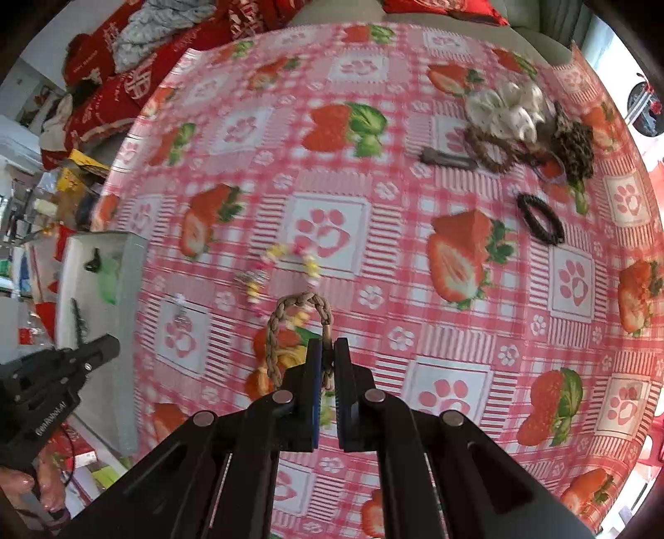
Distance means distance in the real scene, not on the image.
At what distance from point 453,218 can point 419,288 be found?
0.070 meters

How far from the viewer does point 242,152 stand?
252 millimetres

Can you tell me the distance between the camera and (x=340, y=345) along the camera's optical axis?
11.6 cm

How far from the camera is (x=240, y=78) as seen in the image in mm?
289

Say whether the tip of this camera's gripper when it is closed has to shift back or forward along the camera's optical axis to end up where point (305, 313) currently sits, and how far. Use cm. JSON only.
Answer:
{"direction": "forward", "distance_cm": 7.4}

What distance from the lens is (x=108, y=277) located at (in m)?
0.259

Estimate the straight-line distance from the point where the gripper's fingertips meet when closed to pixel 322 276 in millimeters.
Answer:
92

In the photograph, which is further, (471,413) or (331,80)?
(331,80)

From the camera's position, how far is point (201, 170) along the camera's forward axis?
0.857 feet

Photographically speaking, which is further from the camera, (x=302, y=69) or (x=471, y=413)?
(x=302, y=69)

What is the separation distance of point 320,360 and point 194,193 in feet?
0.831

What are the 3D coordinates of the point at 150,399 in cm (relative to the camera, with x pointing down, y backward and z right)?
(13.9, -23.0, -20.9)

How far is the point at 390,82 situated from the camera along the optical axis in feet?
0.764

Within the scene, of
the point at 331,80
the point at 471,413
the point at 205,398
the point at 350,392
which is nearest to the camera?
the point at 350,392

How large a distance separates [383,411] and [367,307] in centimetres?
13.1

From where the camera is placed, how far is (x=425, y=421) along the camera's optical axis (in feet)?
0.230

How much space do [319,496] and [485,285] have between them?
0.793ft

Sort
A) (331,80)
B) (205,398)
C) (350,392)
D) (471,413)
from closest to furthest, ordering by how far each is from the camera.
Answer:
(350,392) → (471,413) → (205,398) → (331,80)

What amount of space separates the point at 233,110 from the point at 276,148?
0.118 m

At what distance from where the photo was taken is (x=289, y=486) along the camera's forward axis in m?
0.186

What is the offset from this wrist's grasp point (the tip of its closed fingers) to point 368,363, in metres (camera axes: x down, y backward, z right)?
(0.027, -0.063, 0.032)

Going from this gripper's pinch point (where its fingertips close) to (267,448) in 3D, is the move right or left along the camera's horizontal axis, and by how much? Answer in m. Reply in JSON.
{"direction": "left", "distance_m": 0.016}

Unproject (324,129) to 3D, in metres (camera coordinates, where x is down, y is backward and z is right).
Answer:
(-0.163, -0.236, -0.001)

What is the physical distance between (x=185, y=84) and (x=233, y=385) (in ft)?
1.716

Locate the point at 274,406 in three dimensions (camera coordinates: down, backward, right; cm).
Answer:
(3.9, -7.4, -1.6)

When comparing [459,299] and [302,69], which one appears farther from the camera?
[302,69]

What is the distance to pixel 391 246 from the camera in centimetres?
20.3
